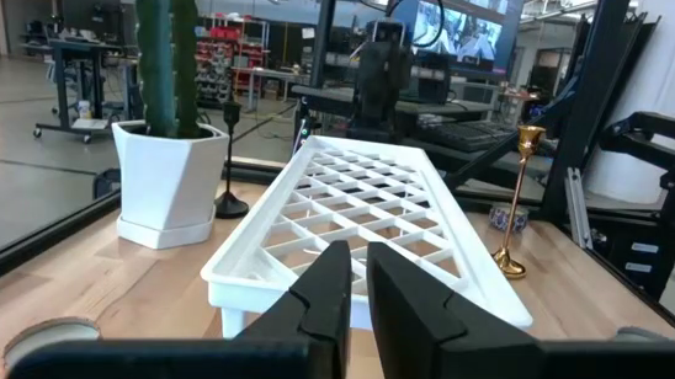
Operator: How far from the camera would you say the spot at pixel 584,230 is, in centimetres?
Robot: Roughly 68.3 centimetres.
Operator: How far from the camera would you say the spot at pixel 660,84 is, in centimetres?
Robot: Roughly 348.6 centimetres.
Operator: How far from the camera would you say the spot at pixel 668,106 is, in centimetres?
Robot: Roughly 348.3 centimetres.
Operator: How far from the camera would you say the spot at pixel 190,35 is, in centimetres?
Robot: Roughly 44.0 centimetres.
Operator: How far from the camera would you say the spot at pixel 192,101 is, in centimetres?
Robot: Roughly 48.4 centimetres.
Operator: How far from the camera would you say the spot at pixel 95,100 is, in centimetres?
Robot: Roughly 343.3 centimetres.
